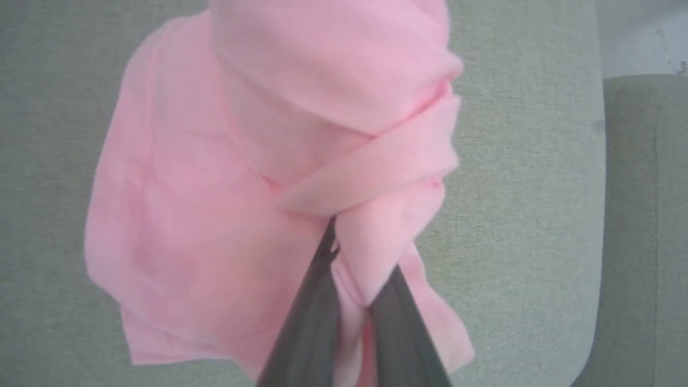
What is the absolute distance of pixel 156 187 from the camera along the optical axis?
12.5cm

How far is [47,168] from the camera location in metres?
0.134

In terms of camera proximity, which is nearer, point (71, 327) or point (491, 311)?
point (71, 327)

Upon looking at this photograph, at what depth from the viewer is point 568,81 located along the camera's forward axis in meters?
0.200

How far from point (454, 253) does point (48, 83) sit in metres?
0.259

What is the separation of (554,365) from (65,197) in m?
0.338

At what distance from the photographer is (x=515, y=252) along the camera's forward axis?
0.188m

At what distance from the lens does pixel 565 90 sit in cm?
19.9

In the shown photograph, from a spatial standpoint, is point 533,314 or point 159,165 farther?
point 533,314

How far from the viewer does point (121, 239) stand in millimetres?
123

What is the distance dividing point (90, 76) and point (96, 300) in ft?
0.402

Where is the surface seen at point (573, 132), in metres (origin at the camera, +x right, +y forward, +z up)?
(0.175, 0.198, 0.046)

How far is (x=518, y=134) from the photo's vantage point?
190 millimetres

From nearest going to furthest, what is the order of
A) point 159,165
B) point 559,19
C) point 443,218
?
1. point 159,165
2. point 443,218
3. point 559,19

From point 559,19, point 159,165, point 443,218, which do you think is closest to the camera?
point 159,165

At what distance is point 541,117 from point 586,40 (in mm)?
85

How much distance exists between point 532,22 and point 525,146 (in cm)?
9.5

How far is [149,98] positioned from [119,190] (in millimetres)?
48

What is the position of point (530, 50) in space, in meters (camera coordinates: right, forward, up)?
(0.138, 0.193, 0.106)

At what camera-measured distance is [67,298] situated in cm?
13.7

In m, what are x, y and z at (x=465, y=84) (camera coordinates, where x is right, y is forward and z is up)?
(0.083, 0.181, 0.074)

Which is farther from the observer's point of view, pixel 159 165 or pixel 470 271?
pixel 470 271

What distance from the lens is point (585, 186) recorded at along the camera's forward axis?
0.199 meters
